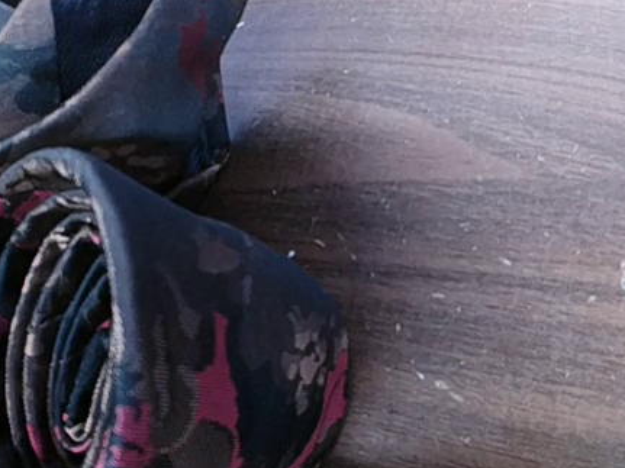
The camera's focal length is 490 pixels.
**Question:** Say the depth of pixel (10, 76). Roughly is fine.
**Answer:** The depth is 8 centimetres.

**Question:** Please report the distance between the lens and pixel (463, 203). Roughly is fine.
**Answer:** The camera is 11 centimetres from pixel (463, 203).

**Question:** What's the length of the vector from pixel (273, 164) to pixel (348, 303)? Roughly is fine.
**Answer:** roughly 4 centimetres

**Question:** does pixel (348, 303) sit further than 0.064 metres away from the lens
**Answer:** Yep

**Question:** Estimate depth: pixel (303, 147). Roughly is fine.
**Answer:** Estimated at 13 centimetres.

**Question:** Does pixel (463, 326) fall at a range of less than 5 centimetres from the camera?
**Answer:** Nope

